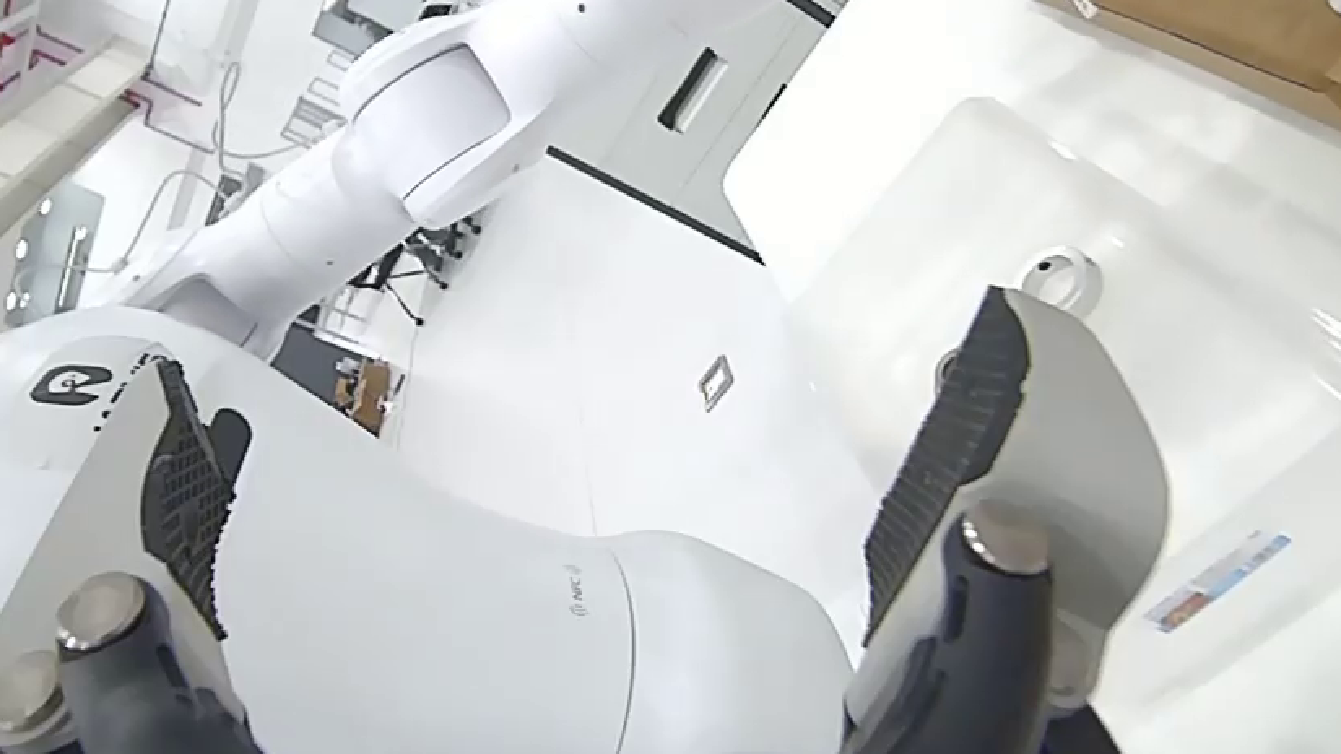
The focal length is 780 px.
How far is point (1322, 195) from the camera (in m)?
0.358
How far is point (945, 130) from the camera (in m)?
0.627
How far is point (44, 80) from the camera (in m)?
5.256
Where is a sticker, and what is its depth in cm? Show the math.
Location: (1258, 546)
Endpoints: (1156, 625), (1278, 533)
Size in the image = sqrt((1278 - 1156)^2 + (625 - 533)^2) = 153 px
True size: about 6.8 cm
Depth = focal length * true size / size in the image = 780 * 6.8 / 153 = 34.7 cm
